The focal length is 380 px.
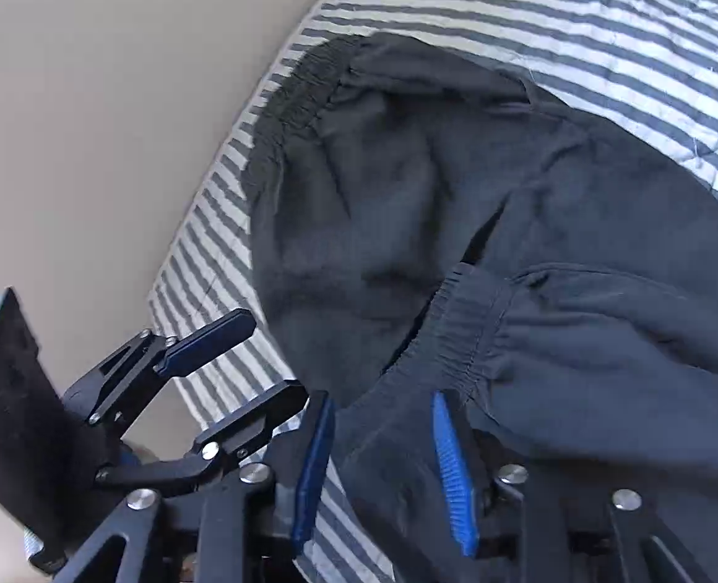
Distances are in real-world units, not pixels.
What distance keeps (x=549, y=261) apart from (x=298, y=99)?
20.1 cm

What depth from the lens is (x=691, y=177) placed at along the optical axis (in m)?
0.13

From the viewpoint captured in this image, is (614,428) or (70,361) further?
(70,361)

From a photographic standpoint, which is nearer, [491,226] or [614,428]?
[614,428]

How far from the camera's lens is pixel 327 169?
241 mm

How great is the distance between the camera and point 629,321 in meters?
0.13

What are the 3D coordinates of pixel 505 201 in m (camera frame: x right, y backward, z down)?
(0.076, -0.187, -0.047)

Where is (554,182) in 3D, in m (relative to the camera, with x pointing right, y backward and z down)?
(0.101, -0.177, -0.058)

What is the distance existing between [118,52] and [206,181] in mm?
190

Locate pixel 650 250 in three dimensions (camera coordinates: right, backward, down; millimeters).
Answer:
(136, -142, -21)

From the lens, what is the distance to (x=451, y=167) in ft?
0.70

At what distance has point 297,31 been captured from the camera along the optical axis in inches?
14.53

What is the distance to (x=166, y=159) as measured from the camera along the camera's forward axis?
39.0 cm

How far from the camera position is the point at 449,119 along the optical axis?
0.690 ft

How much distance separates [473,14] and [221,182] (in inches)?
11.72

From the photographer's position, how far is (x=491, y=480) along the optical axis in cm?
7.3

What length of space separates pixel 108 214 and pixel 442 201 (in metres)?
0.38

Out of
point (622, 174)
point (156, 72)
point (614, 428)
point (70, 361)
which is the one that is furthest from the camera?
point (70, 361)

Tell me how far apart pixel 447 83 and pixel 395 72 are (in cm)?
3.4

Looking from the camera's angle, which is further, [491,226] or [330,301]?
[330,301]

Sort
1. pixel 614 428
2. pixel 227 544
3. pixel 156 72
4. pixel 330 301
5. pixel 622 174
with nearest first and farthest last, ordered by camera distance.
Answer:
pixel 227 544 → pixel 614 428 → pixel 622 174 → pixel 330 301 → pixel 156 72

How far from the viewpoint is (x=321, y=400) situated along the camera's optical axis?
4.33 inches

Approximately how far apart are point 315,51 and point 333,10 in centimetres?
16.0
